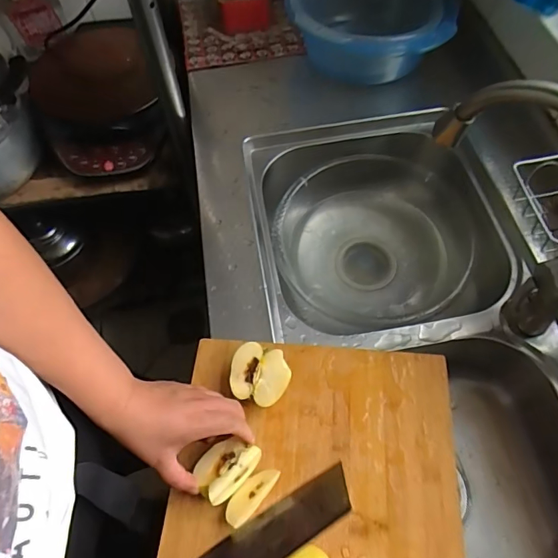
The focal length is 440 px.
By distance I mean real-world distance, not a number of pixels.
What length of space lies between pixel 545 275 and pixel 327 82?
0.481m

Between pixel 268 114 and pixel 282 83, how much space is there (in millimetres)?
74

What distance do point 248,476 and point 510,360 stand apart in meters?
0.362

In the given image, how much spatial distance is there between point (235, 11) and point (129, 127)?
0.304m

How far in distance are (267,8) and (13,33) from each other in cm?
54.8

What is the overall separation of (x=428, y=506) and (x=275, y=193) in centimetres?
51.2

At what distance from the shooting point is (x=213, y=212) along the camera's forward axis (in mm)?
664

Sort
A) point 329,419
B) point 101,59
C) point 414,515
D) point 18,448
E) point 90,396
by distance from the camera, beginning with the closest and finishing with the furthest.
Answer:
1. point 18,448
2. point 90,396
3. point 414,515
4. point 329,419
5. point 101,59

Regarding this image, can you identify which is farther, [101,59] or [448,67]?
[101,59]

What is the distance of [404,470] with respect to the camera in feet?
1.551

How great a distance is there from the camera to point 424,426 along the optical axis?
1.616 feet

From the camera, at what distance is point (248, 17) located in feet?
2.723

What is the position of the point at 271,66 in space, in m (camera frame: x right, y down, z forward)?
(-0.014, -0.393, 0.800)

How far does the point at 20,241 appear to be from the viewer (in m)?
0.356

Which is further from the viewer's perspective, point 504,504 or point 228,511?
point 504,504

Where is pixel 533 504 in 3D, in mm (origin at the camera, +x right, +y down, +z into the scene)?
(324, 285, 574)

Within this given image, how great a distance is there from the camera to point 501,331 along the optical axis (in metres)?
0.590

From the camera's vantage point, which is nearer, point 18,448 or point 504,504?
point 18,448

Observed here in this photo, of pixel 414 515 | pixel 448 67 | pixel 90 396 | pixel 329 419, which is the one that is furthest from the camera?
pixel 448 67

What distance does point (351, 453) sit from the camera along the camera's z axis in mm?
485

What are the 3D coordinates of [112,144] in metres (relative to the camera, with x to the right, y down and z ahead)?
(-0.299, -0.243, 0.794)

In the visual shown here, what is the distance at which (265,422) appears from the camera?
50.9 cm

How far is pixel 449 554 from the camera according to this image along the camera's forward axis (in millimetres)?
436
